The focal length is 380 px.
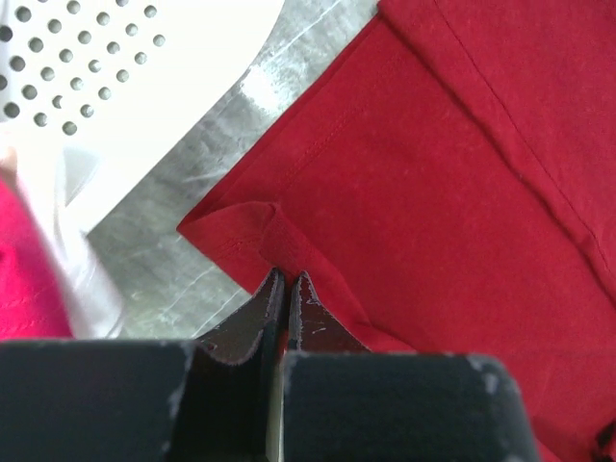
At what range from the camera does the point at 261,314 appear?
96 mm

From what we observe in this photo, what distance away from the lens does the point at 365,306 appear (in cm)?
24.1

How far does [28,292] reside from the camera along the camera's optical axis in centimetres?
9.1

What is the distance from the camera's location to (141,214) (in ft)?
0.657

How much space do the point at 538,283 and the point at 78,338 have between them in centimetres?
27.4

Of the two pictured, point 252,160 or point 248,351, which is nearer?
point 248,351

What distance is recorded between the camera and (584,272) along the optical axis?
0.871ft

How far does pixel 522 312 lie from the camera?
26.5cm

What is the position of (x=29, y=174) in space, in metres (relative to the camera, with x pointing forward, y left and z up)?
(0.108, 0.081, 0.017)

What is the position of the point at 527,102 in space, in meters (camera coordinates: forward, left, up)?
(0.221, -0.131, 0.078)

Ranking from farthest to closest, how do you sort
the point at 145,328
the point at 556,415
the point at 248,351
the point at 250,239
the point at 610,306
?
the point at 556,415, the point at 610,306, the point at 145,328, the point at 250,239, the point at 248,351

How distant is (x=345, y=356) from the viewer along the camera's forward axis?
0.033 m

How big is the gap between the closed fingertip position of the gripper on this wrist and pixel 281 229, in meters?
0.032

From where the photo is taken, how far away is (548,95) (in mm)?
223

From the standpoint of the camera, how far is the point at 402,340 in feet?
0.840

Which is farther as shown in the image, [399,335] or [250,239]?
[399,335]

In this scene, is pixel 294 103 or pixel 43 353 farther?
pixel 294 103

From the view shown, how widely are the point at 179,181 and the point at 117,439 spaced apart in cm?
18.4

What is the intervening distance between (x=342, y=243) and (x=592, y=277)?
19.2cm

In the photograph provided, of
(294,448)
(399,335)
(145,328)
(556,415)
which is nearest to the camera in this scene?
(294,448)

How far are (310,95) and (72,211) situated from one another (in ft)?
0.430

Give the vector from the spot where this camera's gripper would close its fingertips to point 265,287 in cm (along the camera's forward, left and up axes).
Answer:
(-2.9, 0.7, 0.1)

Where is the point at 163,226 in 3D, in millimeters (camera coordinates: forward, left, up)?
(204, 78, 4)

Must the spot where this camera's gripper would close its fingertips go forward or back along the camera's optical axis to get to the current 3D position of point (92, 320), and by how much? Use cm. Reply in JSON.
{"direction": "back", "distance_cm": 3.7}

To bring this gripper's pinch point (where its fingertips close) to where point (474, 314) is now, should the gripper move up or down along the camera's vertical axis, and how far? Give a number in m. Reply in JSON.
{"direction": "down", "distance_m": 0.038}

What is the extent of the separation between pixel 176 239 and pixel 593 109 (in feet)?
0.866

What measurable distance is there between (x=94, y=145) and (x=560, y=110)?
0.264 meters
